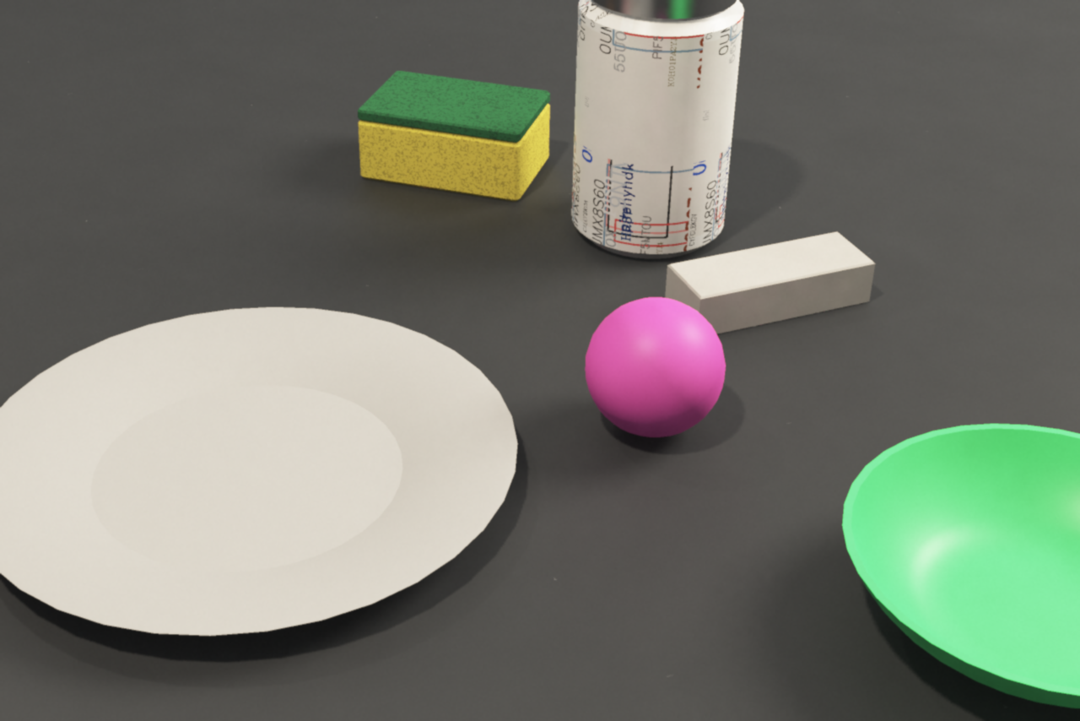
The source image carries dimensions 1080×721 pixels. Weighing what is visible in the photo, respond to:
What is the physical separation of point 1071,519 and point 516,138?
34.5 cm

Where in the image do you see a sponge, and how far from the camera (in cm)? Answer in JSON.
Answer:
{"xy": [455, 135], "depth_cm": 79.4}

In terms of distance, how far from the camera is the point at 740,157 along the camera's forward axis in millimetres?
856

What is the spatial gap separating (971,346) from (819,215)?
135mm

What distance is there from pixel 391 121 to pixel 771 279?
228 millimetres

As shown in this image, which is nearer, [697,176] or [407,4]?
[697,176]

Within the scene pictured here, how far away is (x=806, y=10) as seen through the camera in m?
1.055

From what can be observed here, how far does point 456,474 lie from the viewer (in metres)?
0.587

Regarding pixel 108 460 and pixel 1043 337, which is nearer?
pixel 108 460

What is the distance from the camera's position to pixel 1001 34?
1.024 meters

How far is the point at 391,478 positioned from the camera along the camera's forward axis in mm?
597

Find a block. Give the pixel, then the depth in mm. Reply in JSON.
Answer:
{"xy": [773, 282], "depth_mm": 695}

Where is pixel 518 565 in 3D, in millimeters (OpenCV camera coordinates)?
(-8, 75, 561)

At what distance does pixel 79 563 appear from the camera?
0.541 metres

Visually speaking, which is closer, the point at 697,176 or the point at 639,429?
the point at 639,429

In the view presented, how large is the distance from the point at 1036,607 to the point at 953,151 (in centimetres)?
39.0

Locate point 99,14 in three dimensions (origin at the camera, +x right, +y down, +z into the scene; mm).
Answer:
(-294, -231, 1024)

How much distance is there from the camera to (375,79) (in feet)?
3.081

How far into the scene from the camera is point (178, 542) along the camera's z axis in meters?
0.562
